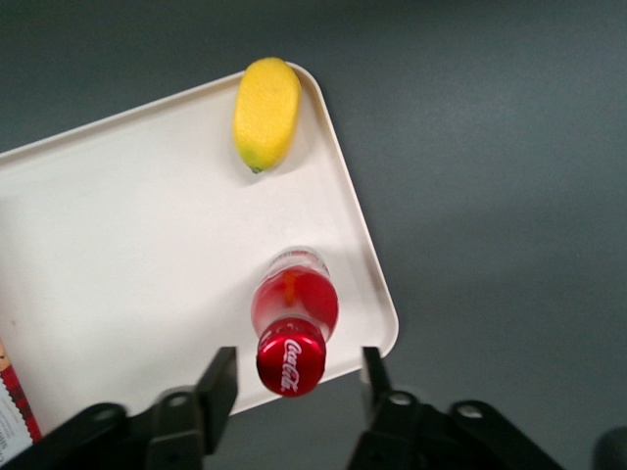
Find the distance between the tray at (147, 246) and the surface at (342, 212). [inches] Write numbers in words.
Seven inches.

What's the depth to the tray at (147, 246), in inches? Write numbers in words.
Twelve inches.

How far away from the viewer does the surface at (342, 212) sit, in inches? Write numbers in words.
Thirteen inches.

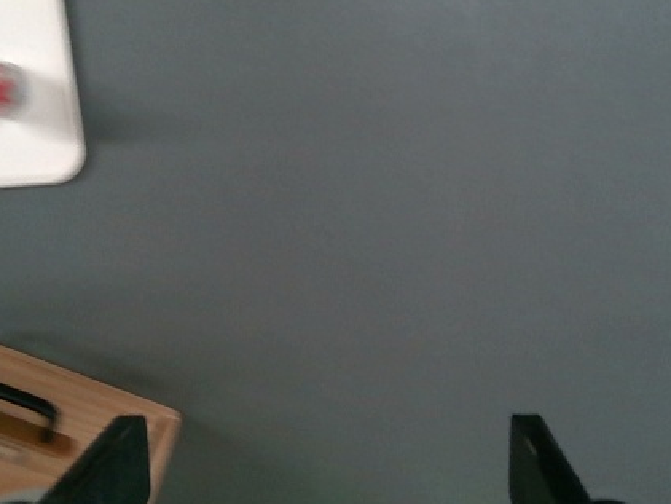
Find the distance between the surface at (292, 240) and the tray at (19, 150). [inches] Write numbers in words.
Eleven inches.

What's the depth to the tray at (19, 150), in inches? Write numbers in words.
Twenty-three inches.

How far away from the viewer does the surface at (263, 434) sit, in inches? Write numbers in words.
Twenty-seven inches.

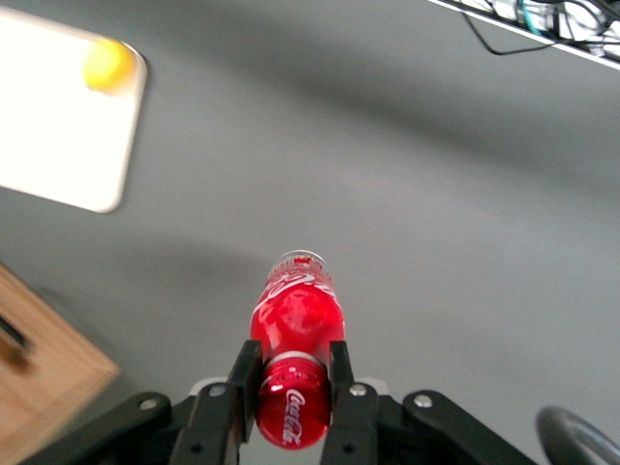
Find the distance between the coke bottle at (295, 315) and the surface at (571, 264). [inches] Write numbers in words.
Twenty-four inches.

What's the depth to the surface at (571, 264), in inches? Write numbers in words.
Twenty-four inches.

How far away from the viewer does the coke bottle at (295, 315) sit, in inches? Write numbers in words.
Six inches.

